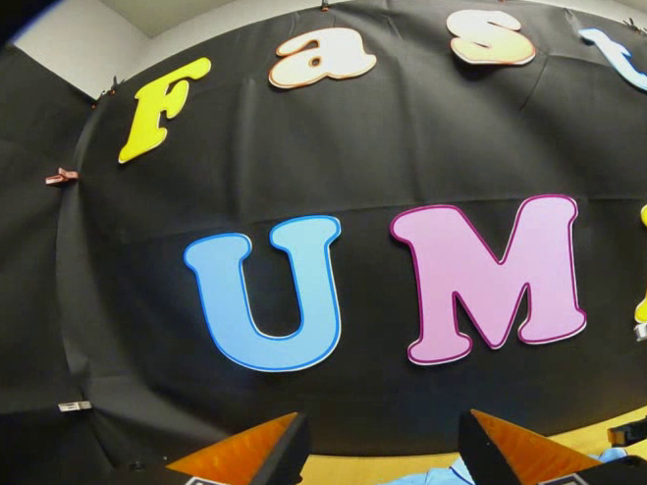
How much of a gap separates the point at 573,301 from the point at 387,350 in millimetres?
380

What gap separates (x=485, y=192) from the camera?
495mm

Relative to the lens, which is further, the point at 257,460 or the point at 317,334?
the point at 317,334

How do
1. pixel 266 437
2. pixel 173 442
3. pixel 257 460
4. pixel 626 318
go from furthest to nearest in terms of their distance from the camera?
1. pixel 173 442
2. pixel 626 318
3. pixel 266 437
4. pixel 257 460

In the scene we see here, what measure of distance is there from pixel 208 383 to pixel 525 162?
856 mm

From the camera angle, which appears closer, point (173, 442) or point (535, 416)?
point (535, 416)

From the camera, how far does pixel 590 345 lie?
42.7 cm

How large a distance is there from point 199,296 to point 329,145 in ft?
1.408

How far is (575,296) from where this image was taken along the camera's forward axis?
0.440 meters

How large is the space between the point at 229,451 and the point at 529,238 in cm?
56.0

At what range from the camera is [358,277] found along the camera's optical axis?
548 millimetres

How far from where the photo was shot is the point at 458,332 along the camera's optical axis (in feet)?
1.649

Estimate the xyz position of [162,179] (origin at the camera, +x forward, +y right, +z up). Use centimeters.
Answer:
(65.6, -38.1, 17.4)

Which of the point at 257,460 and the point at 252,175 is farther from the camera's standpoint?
the point at 252,175

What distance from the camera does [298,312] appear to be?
574mm

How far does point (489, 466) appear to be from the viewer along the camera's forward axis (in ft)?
0.244

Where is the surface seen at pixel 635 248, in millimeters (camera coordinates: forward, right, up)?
(396, 615, 10)

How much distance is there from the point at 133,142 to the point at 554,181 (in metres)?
0.978

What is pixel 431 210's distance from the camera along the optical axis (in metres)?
0.514

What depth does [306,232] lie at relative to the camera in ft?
1.861

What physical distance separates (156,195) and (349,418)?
70.8 centimetres

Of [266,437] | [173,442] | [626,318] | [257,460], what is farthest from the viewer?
[173,442]

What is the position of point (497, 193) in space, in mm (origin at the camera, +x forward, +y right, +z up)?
(489, 301, 106)
